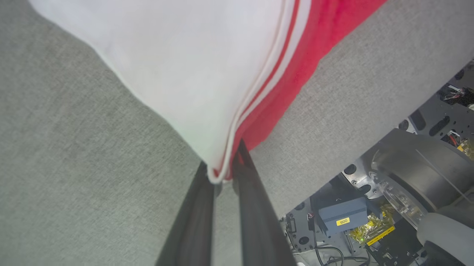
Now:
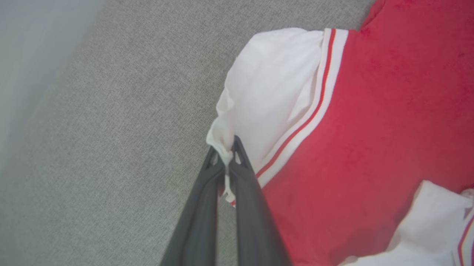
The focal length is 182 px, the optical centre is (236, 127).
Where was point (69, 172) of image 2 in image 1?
out of view
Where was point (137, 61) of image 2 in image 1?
out of view
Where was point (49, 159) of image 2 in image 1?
out of view
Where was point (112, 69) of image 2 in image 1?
out of view
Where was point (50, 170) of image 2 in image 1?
out of view
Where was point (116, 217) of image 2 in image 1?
out of view
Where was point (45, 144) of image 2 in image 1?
out of view
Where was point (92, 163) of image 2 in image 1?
out of view
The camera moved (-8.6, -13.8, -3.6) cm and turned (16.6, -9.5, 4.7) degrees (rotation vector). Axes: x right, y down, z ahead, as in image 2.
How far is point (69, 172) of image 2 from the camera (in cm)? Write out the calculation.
Match in image 1: out of view, so can't triangulate
Depth ≈ 18.4 cm
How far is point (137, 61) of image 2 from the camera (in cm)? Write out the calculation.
Match in image 1: out of view, so can't triangulate
Depth ≈ 17.8 cm
